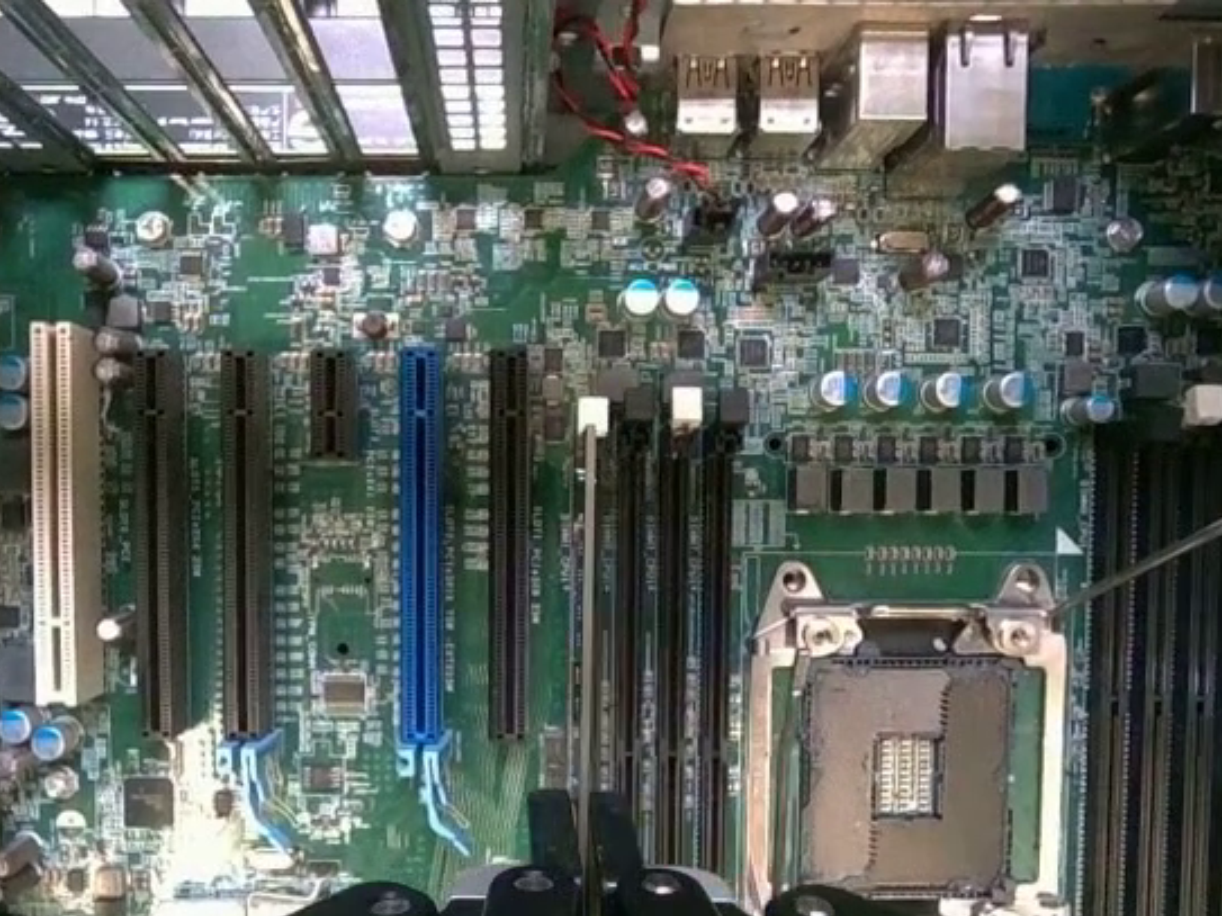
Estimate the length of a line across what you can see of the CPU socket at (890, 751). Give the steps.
True size ≈ 7.7 cm
Edges: (743, 749), (1063, 755)
Size in the image = √((1063 - 743)² + (755 - 749)²) = 320 px
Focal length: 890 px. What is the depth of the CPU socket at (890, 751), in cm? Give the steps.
Depth = focal length · true size / size in the image = 890 · 7.7 / 320 = 21.4 cm
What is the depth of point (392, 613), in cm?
21.2
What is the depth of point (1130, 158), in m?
0.204
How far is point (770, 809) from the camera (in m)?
0.211
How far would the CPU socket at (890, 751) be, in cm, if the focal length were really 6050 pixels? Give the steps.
Depth = focal length · true size / size in the image = 6050 · 7.7 / 320 = 145.6 cm
